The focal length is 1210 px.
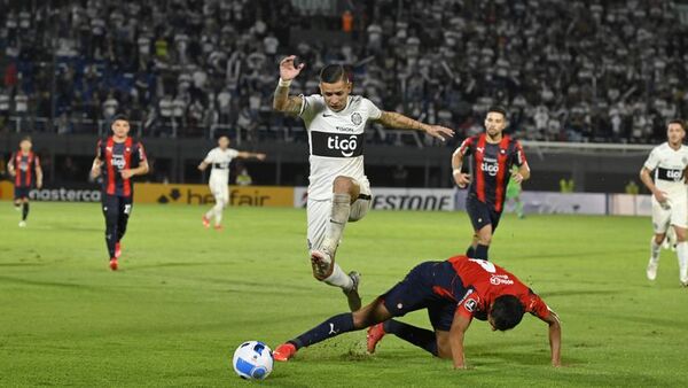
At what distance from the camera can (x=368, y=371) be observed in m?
9.27

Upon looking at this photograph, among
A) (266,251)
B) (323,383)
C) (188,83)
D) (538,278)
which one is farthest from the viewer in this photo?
(188,83)

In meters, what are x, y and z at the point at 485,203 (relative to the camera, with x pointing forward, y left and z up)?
(16.92, -1.98, -0.14)

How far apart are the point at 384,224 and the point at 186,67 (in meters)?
15.8

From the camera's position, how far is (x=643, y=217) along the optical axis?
47.8m

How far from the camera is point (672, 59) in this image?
55.2 metres

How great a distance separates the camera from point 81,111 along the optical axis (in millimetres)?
45719

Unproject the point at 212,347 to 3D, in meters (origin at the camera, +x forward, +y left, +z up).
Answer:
(10.50, 1.14, -1.33)

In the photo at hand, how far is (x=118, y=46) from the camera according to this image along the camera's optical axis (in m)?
48.3

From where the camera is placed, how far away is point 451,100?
4975 centimetres

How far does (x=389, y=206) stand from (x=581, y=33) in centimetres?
1346

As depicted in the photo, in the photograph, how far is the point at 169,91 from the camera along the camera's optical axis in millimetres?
46844

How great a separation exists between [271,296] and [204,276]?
297 cm

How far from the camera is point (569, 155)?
49.0 m

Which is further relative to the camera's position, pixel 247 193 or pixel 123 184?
pixel 247 193

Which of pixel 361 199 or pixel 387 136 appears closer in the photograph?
pixel 361 199

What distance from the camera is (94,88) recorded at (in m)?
46.2

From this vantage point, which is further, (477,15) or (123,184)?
(477,15)

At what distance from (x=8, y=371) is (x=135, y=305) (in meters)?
4.93

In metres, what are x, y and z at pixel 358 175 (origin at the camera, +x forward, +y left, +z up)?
(11.61, -0.14, 0.18)

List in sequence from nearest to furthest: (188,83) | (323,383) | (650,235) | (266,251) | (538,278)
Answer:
(323,383) < (538,278) < (266,251) < (650,235) < (188,83)

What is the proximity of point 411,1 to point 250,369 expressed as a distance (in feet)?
158

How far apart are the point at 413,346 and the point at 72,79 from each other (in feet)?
123
